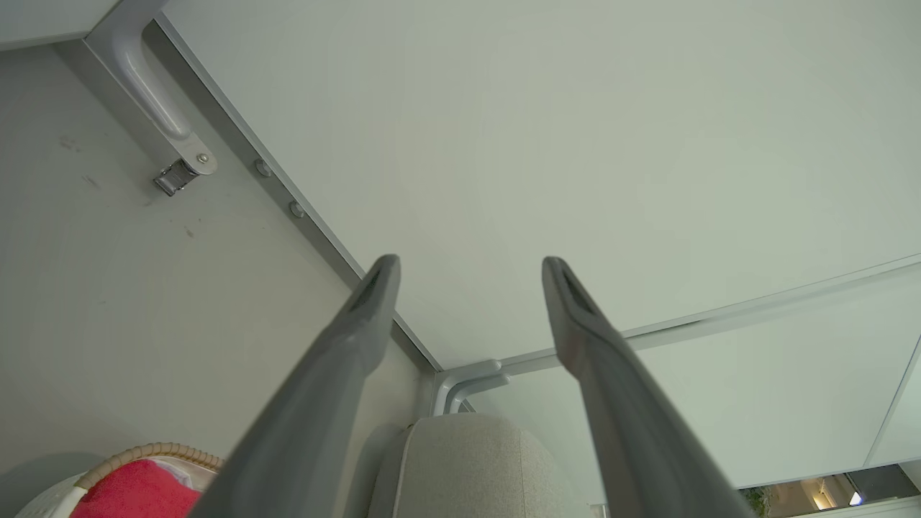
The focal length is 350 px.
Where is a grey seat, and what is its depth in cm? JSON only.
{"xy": [468, 460], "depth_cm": 58.8}
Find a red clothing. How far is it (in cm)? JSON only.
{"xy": [137, 492], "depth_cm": 26.5}
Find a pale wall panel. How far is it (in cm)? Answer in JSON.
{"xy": [575, 143], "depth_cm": 56.7}
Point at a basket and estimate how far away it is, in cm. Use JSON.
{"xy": [148, 454], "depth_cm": 27.9}
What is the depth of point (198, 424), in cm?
45.1
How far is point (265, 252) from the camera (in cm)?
64.2
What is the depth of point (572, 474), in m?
1.256
